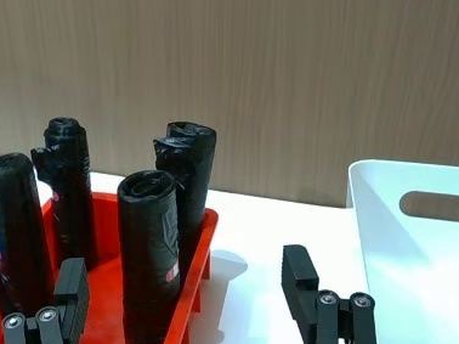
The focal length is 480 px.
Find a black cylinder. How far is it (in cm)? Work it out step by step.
Position in the image: (145, 193)
Endpoints: (123, 270), (178, 268)
Span in the image = sqrt((178 - 123)**2 + (270 - 268)**2) = 55 px
Physical span ~ 4.1 cm
Distance from the camera = focal length * physical span / span in the image = 480 * 4.1 / 55 = 35.8 cm
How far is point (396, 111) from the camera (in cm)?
55.1
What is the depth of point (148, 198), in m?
0.325
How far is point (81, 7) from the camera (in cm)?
62.8
